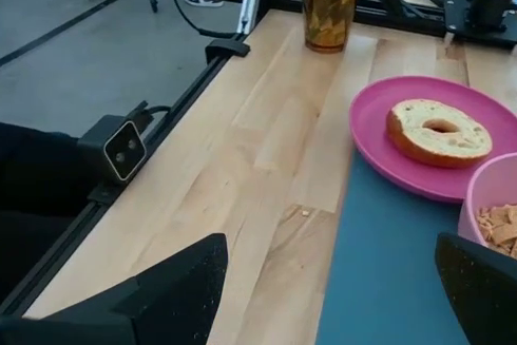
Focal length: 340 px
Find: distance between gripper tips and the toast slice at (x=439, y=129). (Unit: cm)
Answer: Distance is 30.5 cm.
